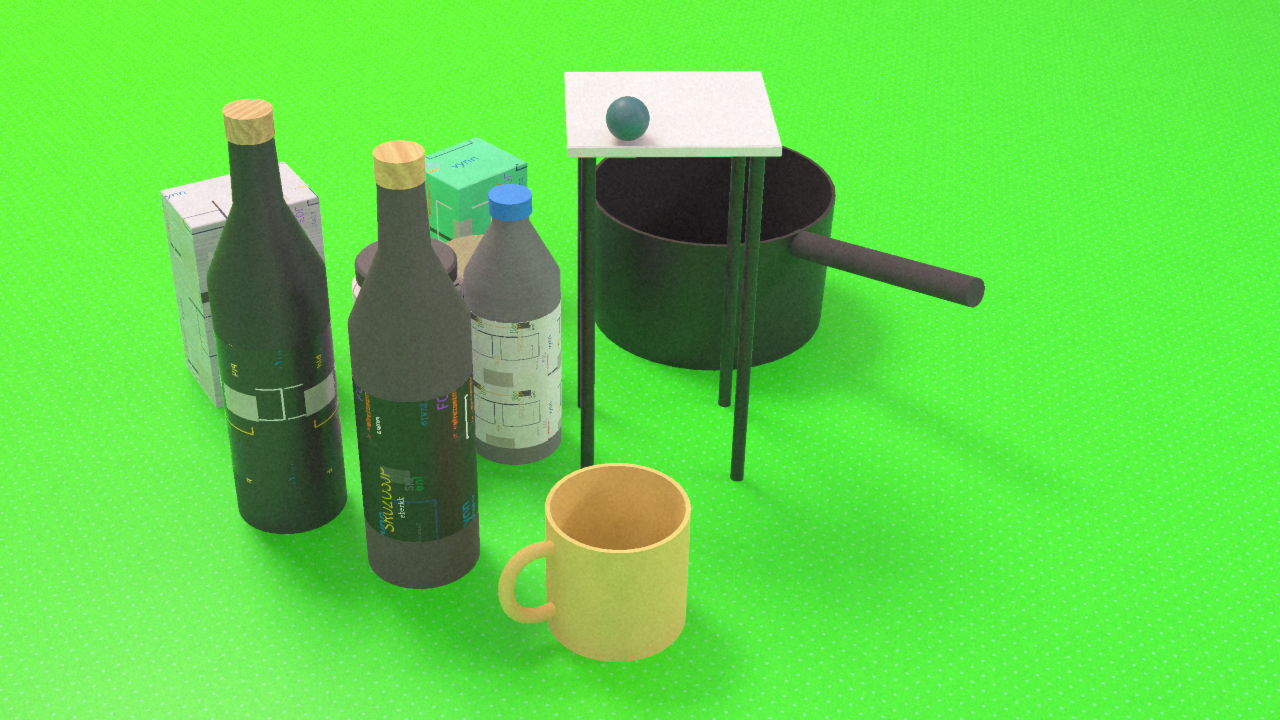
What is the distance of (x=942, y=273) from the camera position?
3.917 ft

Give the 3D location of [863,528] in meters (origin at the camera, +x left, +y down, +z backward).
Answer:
(-0.156, 0.118, -1.173)

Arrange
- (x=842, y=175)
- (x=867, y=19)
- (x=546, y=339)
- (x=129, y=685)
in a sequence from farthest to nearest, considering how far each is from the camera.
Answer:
(x=867, y=19)
(x=842, y=175)
(x=546, y=339)
(x=129, y=685)

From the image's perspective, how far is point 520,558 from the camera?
3.357 ft

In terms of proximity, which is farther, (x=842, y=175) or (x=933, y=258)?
(x=842, y=175)

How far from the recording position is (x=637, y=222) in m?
1.46

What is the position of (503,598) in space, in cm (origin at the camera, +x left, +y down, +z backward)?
(8.4, 14.7, -103.3)

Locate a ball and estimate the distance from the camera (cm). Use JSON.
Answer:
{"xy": [627, 118], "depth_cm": 104.5}

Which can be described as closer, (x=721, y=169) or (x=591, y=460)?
(x=591, y=460)

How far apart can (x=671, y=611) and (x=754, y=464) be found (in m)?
0.21

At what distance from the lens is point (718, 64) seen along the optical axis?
6.084 ft

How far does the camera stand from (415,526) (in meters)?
1.08

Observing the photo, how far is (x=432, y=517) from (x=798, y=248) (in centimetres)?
38.0

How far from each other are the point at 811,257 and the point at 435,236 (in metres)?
0.32

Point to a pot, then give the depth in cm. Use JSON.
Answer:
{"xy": [687, 280], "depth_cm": 129.2}

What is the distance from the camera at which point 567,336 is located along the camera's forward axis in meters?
1.38

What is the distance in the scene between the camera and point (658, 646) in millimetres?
1060

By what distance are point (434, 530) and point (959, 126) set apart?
2.853 feet

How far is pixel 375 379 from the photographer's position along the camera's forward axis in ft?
3.36
